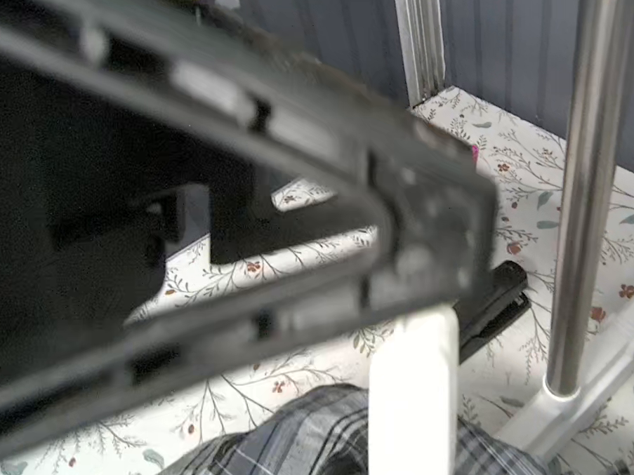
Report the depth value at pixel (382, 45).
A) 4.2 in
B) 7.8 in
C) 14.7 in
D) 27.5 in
D) 27.5 in

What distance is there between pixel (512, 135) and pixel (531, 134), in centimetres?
2.6 cm

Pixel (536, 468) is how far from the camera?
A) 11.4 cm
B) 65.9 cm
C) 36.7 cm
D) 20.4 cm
D) 20.4 cm

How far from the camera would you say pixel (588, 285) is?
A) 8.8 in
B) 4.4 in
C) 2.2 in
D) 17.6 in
A) 8.8 in

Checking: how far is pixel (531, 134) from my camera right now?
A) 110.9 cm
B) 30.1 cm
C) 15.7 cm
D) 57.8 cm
D) 57.8 cm

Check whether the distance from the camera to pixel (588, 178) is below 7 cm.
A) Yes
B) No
B) No

